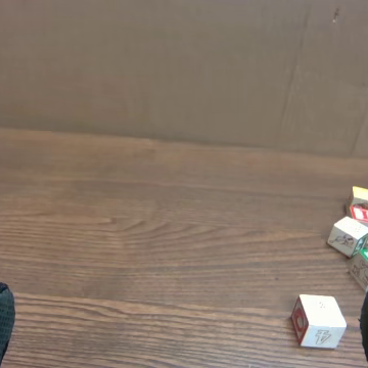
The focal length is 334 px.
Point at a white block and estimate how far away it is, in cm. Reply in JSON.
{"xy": [320, 321], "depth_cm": 25.7}
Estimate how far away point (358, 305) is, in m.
0.089
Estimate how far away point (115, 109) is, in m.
0.592
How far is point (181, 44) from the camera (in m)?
0.533
